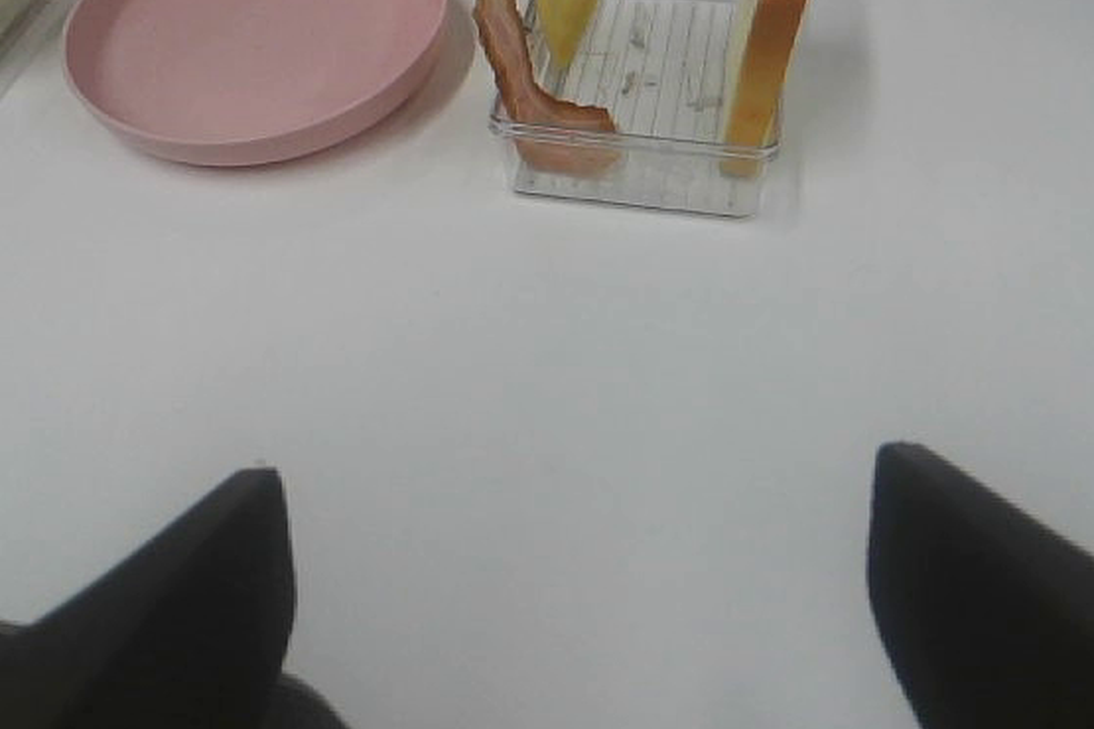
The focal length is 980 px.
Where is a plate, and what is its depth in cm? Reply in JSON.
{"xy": [253, 38], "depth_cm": 55.7}
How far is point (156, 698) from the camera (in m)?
0.08
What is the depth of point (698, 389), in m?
0.41
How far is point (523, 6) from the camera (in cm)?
58.2
